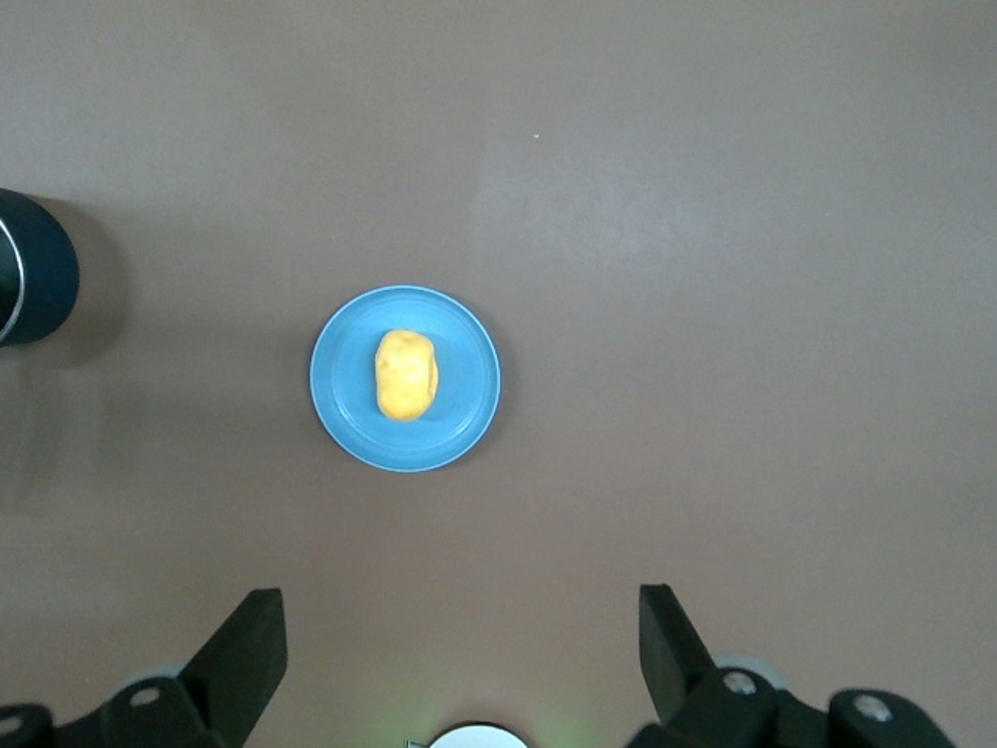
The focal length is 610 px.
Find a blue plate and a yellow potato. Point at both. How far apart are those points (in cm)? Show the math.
Blue plate: at (427, 443), depth ≈ 65.9 cm
Yellow potato: at (407, 373), depth ≈ 59.9 cm
Gap across the image ≈ 7.7 cm
Depth gap = 65.9 − 59.9 = 6.0 cm
Straight-line distance = √(gap across the image² + depth gap²) = √(7.7² + 6.0²) = 9.8 cm
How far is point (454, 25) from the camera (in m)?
0.595
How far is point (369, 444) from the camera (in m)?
0.658
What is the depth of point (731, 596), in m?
0.707
